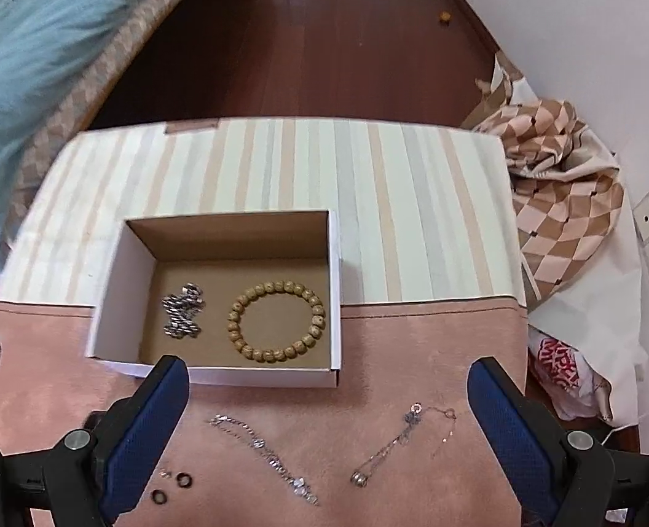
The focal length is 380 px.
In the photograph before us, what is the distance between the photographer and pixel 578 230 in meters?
0.60

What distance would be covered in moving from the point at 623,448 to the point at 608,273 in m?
0.39

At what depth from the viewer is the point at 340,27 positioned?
135.9cm

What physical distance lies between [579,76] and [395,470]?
0.99 meters

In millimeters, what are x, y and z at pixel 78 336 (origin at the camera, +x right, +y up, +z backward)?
(-242, -73, -312)

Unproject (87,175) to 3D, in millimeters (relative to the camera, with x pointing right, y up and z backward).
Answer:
(-305, 111, -410)

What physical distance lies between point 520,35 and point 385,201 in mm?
1109

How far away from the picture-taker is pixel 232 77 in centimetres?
120.4

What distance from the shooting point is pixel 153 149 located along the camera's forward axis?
423 millimetres

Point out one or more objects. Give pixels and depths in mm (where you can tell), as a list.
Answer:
- steel chain (184, 311)
- open cardboard box (109, 312): 261 mm
- striped cloth (392, 183): 383 mm
- checked bag (558, 208): 652 mm
- silver bracelet chain (269, 460)
- wooden bead bracelet (276, 322)

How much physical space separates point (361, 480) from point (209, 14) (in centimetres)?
194.1

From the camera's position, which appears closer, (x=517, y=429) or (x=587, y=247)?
(x=517, y=429)

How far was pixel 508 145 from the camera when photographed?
0.68m

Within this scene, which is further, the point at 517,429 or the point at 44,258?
the point at 44,258

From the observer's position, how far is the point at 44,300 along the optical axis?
330 millimetres

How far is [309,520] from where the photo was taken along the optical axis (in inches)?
9.44

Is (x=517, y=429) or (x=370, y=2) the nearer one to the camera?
(x=517, y=429)

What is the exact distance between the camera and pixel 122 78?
1264 mm
